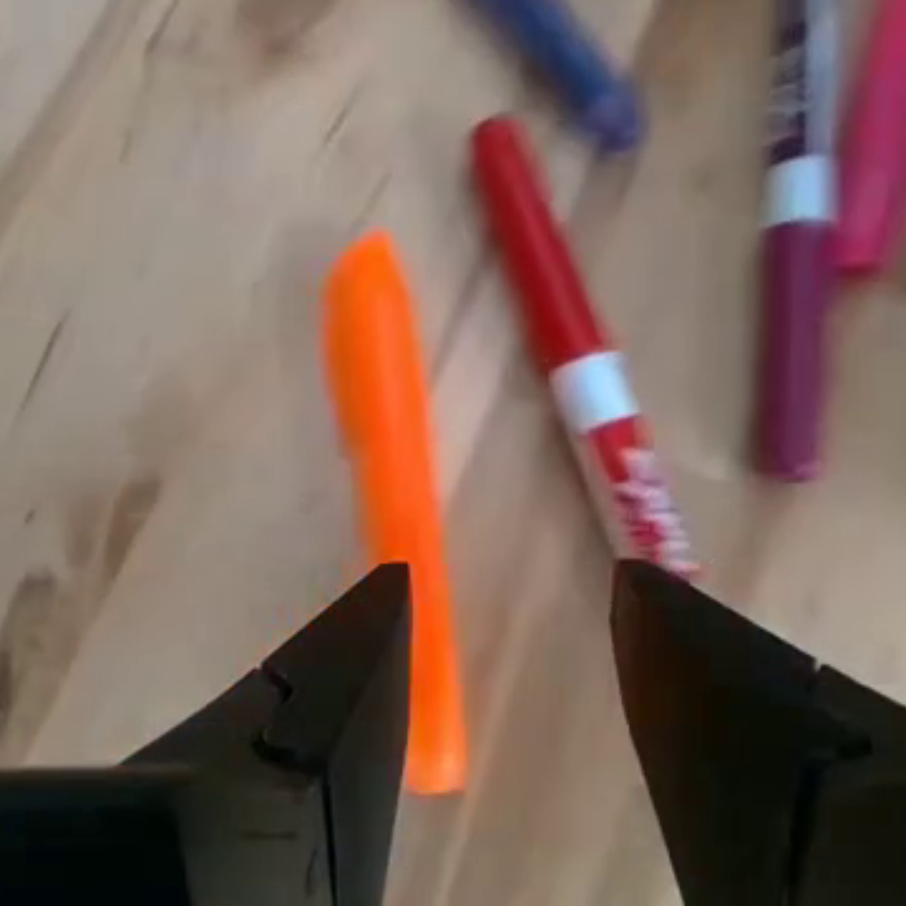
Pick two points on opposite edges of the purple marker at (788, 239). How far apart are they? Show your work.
Physical size ≈ 1.1 cm
Edge pixels: (763, 239), (831, 241)
Apparent size = √((831 - 763)² + (241 - 239)²) = 68 px
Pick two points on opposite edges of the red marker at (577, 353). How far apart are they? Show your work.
Physical size ≈ 1.1 cm
Edge pixels: (543, 367), (606, 342)
Apparent size = √((606 - 543)² + (367 - 342)²) = 68 px
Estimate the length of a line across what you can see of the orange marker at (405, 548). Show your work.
Physical size ≈ 8.9 cm
Edge pixels: (354, 244), (447, 790)
Apparent size = √((447 - 354)² + (790 - 244)²) = 554 px
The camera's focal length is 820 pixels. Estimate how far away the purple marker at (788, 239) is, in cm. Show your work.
Depth = focal length · physical size / apparent size = 820 · 1.1 / 68 = 13.3 cm
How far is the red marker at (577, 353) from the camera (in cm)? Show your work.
Depth = focal length · physical size / apparent size = 820 · 1.1 / 68 = 13.3 cm
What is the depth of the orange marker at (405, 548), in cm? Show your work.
Depth = focal length · physical size / apparent size = 820 · 8.9 / 554 = 13.2 cm
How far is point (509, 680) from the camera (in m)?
0.130
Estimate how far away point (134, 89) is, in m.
0.147
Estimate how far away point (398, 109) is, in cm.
15.2
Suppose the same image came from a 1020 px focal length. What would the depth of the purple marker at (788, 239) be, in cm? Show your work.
Depth = focal length · physical size / apparent size = 1020 · 1.1 / 68 = 16.5 cm
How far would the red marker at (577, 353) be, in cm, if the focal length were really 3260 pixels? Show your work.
Depth = focal length · physical size / apparent size = 3260 · 1.1 / 68 = 52.7 cm
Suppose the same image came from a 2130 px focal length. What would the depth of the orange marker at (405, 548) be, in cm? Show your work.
Depth = focal length · physical size / apparent size = 2130 · 8.9 / 554 = 34.2 cm
